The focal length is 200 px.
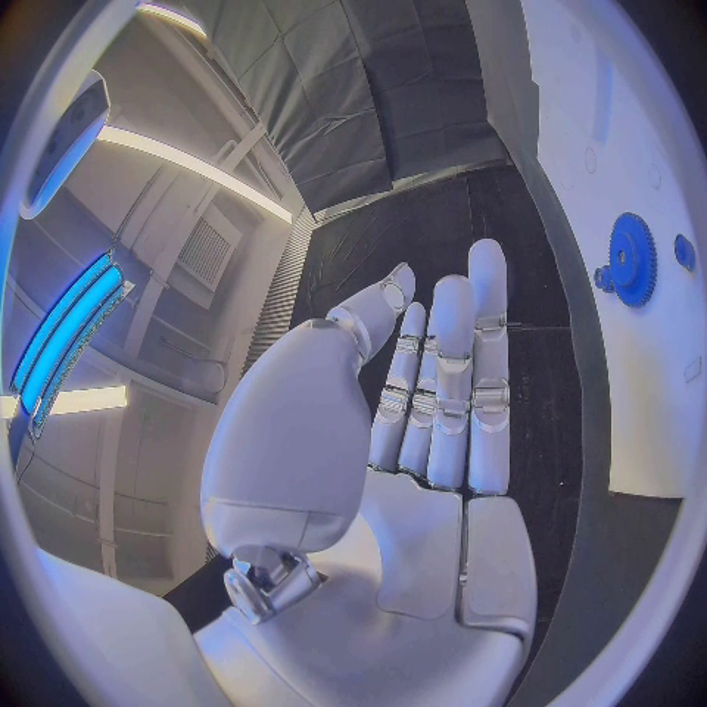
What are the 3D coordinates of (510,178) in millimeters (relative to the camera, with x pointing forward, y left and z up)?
(695, -795, 731)

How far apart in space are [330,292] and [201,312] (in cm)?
128.7

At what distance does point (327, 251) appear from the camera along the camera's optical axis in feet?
3.820

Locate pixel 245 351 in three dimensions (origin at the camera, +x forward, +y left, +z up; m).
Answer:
(1.277, 0.787, 0.021)

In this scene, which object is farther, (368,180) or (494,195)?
(368,180)

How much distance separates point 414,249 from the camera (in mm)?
850

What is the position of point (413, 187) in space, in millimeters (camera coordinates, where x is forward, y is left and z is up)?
(999, -333, 795)

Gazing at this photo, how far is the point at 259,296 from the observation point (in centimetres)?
143.0

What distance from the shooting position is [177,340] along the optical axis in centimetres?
124.1

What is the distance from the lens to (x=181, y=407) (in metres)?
1.254

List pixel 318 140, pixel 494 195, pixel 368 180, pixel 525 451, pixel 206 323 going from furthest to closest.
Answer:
pixel 206 323, pixel 368 180, pixel 318 140, pixel 494 195, pixel 525 451

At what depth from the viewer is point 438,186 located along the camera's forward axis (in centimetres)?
91.0

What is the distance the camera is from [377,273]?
2.976ft

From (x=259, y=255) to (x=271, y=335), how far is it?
96.2cm

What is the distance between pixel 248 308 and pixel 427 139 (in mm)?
1563

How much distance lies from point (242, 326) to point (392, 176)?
137.8 cm

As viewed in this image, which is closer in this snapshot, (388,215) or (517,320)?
(517,320)

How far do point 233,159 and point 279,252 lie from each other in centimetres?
92.2

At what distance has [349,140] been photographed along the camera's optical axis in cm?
86.3

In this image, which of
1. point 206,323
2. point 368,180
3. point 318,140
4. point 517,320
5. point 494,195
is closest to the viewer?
point 517,320

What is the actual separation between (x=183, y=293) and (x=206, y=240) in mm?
436

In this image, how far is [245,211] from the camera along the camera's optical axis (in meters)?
1.735
